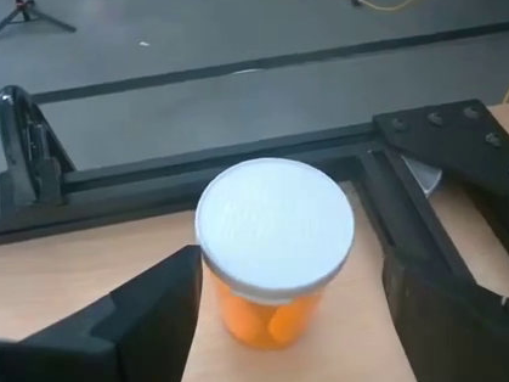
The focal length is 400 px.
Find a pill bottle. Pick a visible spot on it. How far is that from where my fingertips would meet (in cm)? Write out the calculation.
Where the fingertips would meet: at (295, 270), depth ~ 10.9 cm
Pill bottle: at (273, 220), depth ~ 11.7 cm
Forward = object depth - fingertip depth = 11.7 - 10.9 = 0.8 cm
Right of the fingertips ~ -0.6 cm
Down from the fingertips ~ -1.3 cm
Total distance = sqrt(forward**2 + right**2 + down**2) = sqrt(0.8**2 + (-0.6)**2 + (-1.3)**2) = 1.6 cm
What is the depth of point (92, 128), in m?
1.453
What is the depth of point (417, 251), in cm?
16.0
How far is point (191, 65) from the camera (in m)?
1.694
